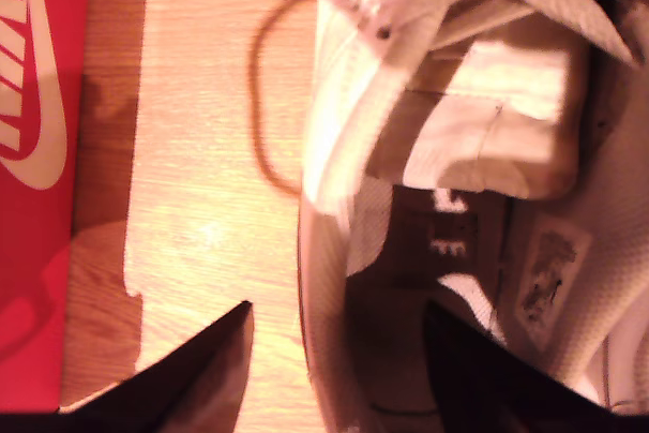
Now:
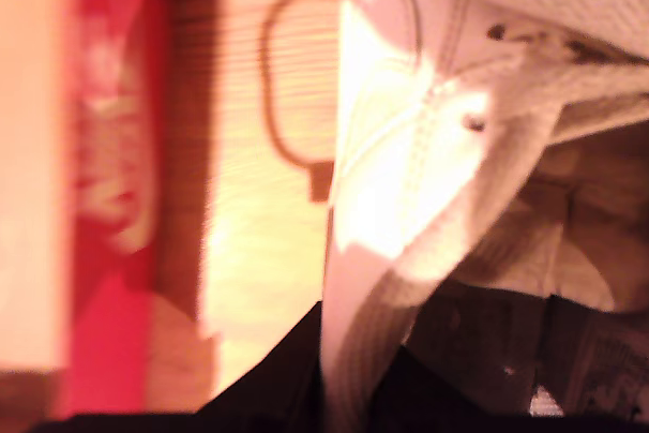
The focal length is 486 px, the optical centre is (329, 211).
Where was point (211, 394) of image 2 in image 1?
[135, 360]
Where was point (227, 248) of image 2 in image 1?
[148, 193]
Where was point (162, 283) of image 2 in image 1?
[77, 233]
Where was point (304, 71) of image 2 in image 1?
out of view
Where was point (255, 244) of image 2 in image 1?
[179, 190]
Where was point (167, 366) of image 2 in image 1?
[86, 327]
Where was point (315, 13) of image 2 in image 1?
out of view
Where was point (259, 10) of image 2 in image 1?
out of view
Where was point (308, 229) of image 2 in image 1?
[238, 173]
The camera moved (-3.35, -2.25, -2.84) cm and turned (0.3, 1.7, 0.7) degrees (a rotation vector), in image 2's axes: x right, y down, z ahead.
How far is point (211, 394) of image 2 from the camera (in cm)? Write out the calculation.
In image 1: (135, 360)
Lens distortion: small
Without the rotation = (135, 360) rotated by (-0.3, -1.7, -0.7) degrees = (120, 367)
Parallax in x = 120 - 211 = -91 px
Pixels from centre = 120 - 329 = -209 px
Depth = (focal length * move right - pixels from centre * move ahead) / parallax = (486 * (-3.35) - (-209) * (-2.84)) / (-91) = (-1628.1 - 593.56) / (-91) = -2221.66 / (-91) = 24.4 cm
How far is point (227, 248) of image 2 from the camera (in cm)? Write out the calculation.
In image 1: (148, 193)
Lens distortion: small
Without the rotation = (148, 193) rotated by (-0.3, -1.7, -0.7) degrees = (131, 198)
Parallax in x = 131 - 227 = -96 px
Pixels from centre = 131 - 329 = -198 px
Depth = (focal length * move right - pixels from centre * move ahead) / parallax = (486 * (-3.35) - (-198) * (-2.84)) / (-96) = (-1628.1 - 562.32) / (-96) = -2190.42 / (-96) = 22.8 cm
